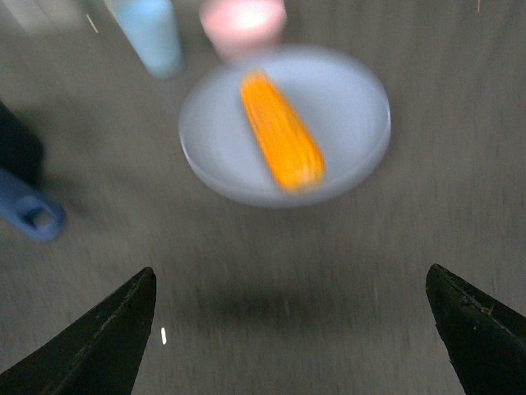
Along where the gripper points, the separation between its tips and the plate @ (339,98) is 32.6 cm.
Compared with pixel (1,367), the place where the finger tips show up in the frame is higher.
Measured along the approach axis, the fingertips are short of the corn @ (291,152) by 21.3 cm.
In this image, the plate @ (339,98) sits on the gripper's right.
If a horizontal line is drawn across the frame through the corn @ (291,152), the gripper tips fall below it.
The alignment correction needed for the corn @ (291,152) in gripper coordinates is 1.8 cm right and 4.5 cm down.
